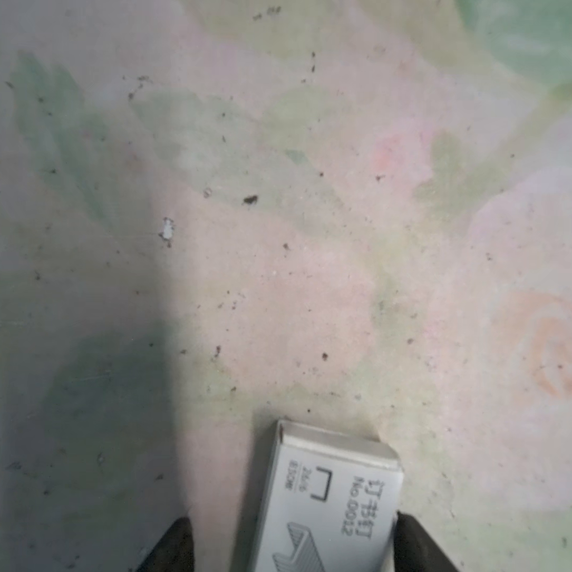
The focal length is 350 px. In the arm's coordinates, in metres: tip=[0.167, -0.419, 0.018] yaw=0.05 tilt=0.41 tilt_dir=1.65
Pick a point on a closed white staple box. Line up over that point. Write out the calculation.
Closed white staple box: pixel (325, 519)
Where the gripper would land: (288, 532)
Error right in the picture ≈ 0.008 m
Error up in the picture ≈ 0.010 m
Picture right, in the arm's axes = (cos(yaw), sin(yaw)) = (cos(0.05), sin(0.05)) = (0.999, 0.050)
Picture up, in the arm's axes = (-sin(yaw), cos(yaw)) = (-0.050, 0.999)
Move = error right × picture right + error up × picture up = 0.008 × (0.999, 0.050) + 0.010 × (-0.050, 0.999) = (0.007, 0.010) m
Goal = tip + move = (0.167, -0.419) + (0.007, 0.010) = (0.174, -0.409) m
Length of the move = √(0.007² + 0.010²) = 0.012 m
Lined up to begin with (within 0.02 m)? 0.012 < 0.02, so yes
